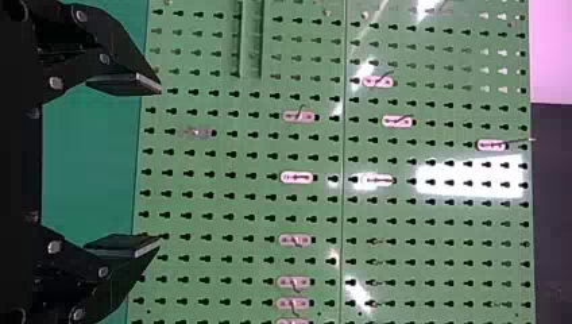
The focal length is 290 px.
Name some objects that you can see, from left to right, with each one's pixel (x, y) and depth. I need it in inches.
1. pink pegboard hook: [285, 239], 29.7 in
2. pink pegboard hook: [286, 177], 30.0 in
3. green metal pegboard: [319, 161], 30.3 in
4. pink pegboard hook: [371, 81], 31.2 in
5. pink pegboard hook: [389, 120], 31.0 in
6. pink pegboard hook: [483, 145], 31.4 in

